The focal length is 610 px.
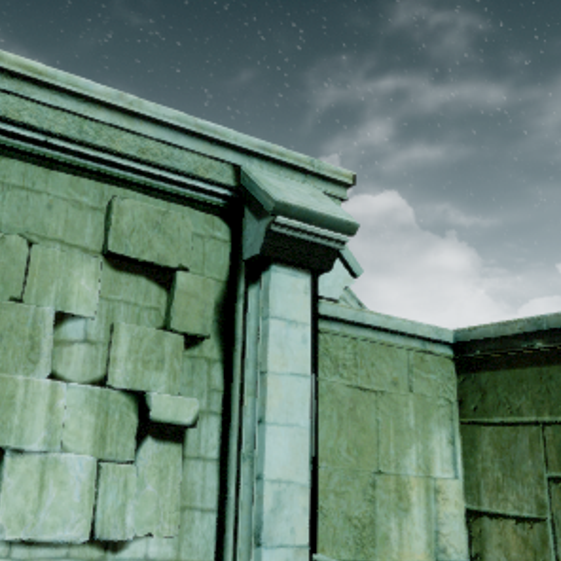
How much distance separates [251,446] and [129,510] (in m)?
1.16

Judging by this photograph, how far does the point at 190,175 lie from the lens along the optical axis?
216 inches

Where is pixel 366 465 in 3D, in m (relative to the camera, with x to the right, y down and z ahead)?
(0.82, 1.91, 6.66)

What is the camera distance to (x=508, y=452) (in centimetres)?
711

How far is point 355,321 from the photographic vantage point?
6.86 metres

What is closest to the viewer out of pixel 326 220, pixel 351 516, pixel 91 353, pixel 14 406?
pixel 14 406

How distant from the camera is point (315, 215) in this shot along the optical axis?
5497mm

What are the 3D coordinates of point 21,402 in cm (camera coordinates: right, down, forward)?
(-193, 91, 425)

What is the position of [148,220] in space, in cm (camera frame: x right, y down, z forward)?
(-118, -53, 521)

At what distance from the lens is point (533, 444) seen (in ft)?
22.7

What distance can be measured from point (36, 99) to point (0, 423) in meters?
2.58

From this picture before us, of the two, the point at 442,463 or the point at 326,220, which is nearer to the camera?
the point at 326,220

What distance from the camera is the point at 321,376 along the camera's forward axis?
655 centimetres

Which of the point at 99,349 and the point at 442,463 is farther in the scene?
the point at 442,463

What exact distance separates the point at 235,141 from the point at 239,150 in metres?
0.10

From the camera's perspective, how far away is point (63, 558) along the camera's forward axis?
4.32m

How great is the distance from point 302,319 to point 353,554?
2.48 m

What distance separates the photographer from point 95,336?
190 inches

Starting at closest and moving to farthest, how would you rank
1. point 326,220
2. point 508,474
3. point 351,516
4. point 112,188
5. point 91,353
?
point 91,353
point 112,188
point 326,220
point 351,516
point 508,474

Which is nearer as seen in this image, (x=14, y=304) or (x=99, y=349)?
(x=14, y=304)

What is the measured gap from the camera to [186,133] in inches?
215

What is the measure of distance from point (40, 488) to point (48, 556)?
50 centimetres

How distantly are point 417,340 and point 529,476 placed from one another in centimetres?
172
